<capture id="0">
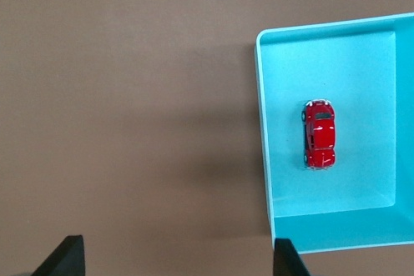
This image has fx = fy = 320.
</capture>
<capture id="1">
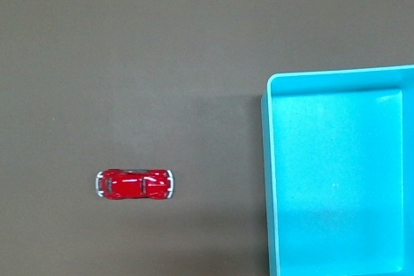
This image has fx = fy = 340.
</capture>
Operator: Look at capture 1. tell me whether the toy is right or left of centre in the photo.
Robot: Left
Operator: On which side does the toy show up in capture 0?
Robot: Right
